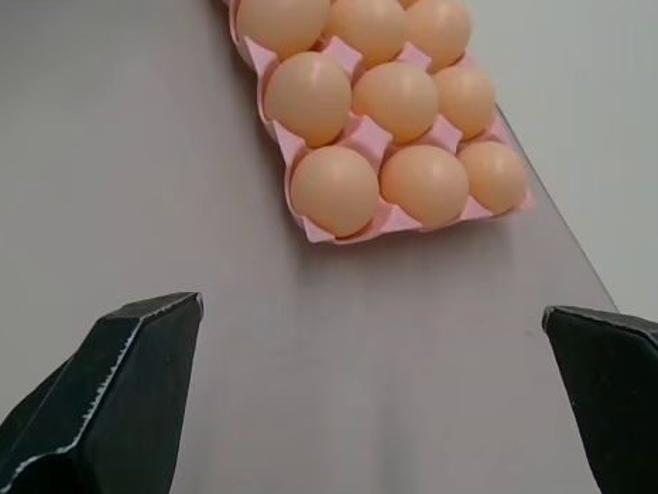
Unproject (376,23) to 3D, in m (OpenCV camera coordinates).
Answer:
(0.024, -0.112, 0.286)

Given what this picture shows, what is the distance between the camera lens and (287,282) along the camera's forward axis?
0.797 feet

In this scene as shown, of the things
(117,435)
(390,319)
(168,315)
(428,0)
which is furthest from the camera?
(428,0)

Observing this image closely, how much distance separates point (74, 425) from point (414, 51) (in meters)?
0.286

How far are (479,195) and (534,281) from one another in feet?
0.200

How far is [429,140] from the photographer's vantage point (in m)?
0.282

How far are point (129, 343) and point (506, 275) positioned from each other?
25.2 centimetres

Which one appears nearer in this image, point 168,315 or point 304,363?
point 168,315

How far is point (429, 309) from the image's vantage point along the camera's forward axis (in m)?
0.262

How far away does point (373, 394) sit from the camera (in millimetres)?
227

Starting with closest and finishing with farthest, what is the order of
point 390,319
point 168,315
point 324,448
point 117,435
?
point 117,435 < point 168,315 < point 324,448 < point 390,319

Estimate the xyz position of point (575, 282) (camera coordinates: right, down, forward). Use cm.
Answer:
(13.9, 2.0, 31.0)

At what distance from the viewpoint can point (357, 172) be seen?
239 millimetres

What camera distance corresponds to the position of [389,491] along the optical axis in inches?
8.17

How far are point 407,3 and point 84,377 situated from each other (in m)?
0.319

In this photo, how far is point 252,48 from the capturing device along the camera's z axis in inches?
10.35

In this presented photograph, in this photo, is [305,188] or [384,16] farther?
[384,16]

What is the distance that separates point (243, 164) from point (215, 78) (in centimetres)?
5.4

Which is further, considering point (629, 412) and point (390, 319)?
point (390, 319)

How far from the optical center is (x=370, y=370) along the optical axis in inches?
9.17

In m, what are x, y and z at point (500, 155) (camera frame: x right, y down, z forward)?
(0.086, -0.045, 0.280)

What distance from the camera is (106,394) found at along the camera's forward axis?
2.44 inches

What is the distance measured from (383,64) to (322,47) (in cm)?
3.2
